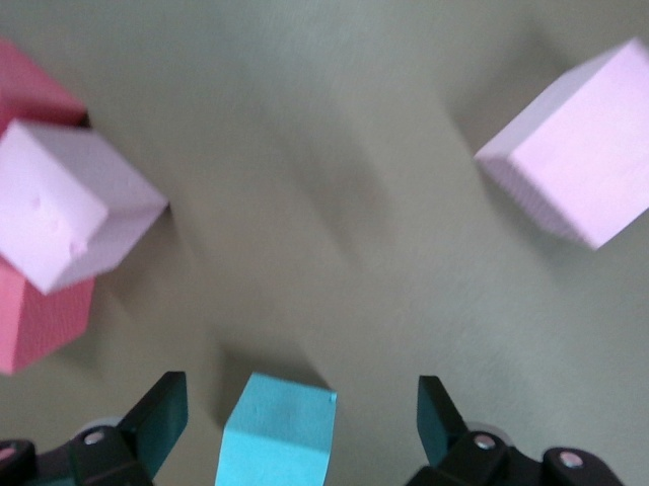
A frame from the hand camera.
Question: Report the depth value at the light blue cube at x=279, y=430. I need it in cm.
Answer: Maybe 21.8 cm.

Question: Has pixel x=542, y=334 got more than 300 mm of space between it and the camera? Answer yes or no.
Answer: no

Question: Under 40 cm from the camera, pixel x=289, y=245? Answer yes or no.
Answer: yes

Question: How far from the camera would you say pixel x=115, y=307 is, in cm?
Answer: 26.6 cm.

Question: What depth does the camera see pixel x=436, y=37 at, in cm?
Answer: 21.7 cm or so.

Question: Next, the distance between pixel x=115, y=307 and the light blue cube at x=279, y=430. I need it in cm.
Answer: It's about 14.2 cm.

